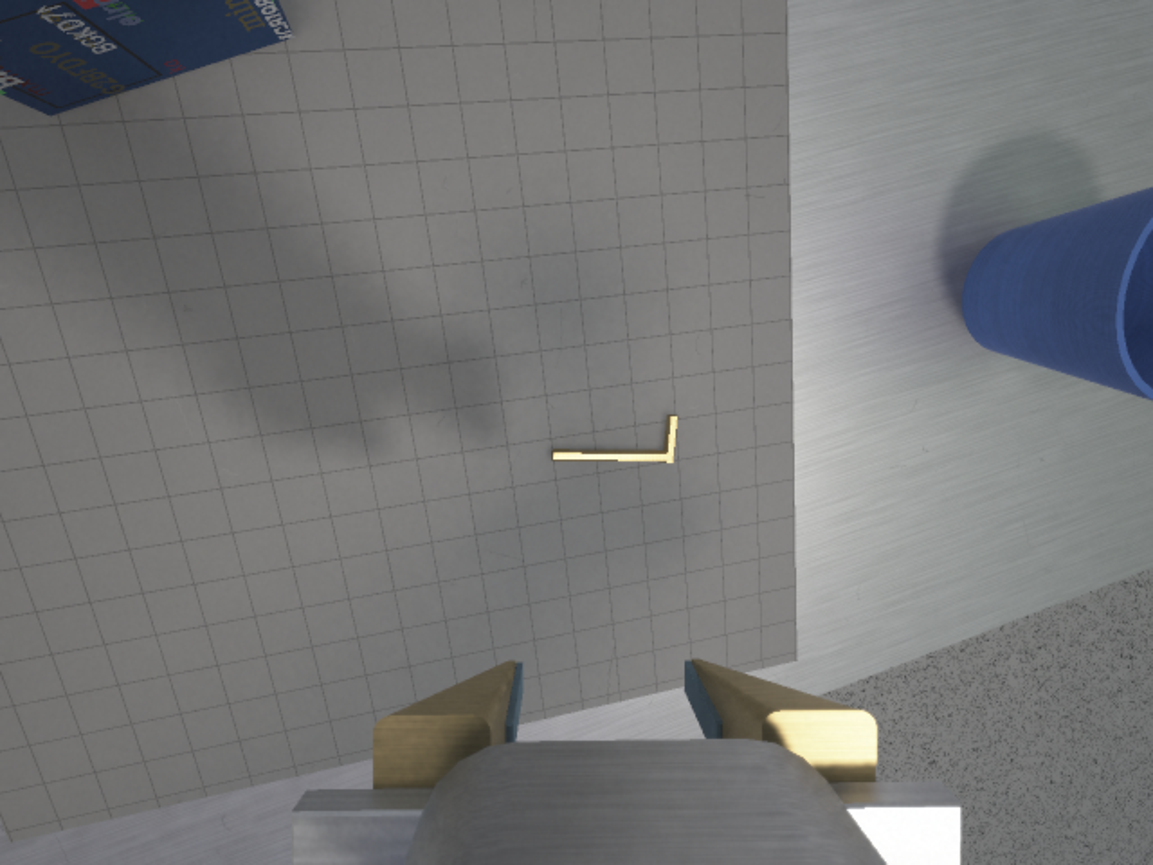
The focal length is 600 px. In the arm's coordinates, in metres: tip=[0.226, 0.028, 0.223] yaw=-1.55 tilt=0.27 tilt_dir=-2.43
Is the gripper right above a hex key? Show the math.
Hex key: at (624, 455)
Spot straight below the gripper: (534, 500)
Gap right in the picture: about 0.039 m
Gap up in the picture: about 0.020 m
Picture right, in the arm's axes = (cos(yaw), sin(yaw)) = (cos(-1.55), sin(-1.55)) = (0.021, -1.000)
Picture up, in the arm's axes = (-sin(yaw), cos(yaw)) = (1.000, 0.021)
Move = gap right * picture right + gap up * picture up = 0.039 * (0.021, -1.000) + 0.020 * (1.000, 0.021) = (0.021, -0.039) m
Target = tip + move = (0.226, 0.028) + (0.021, -0.039) = (0.247, -0.011) m
Length of the move = sqrt(0.021^2 + (-0.039)^2) = 0.044 m
Lined up (within 0.02 m)? 0.044 >= 0.02, so no
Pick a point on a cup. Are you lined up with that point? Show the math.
Cup: at (1072, 294)
Spot straight below the gripper: (534, 500)
Gap right in the picture: about 0.197 m
Gap up in the picture: about 0.090 m
Picture right, in the arm's axes = (cos(yaw), sin(yaw)) = (cos(-1.55), sin(-1.55)) = (0.021, -1.000)
Picture up, in the arm's axes = (-sin(yaw), cos(yaw)) = (1.000, 0.021)
Move = gap right * picture right + gap up * picture up = 0.197 * (0.021, -1.000) + 0.090 * (1.000, 0.021) = (0.094, -0.195) m
Target = tip + move = (0.226, 0.028) + (0.094, -0.195) = (0.320, -0.167) m
Length of the move = sqrt(0.094^2 + (-0.195)^2) = 0.216 m
Lined up (within 0.02 m)? 0.216 >= 0.02, so no
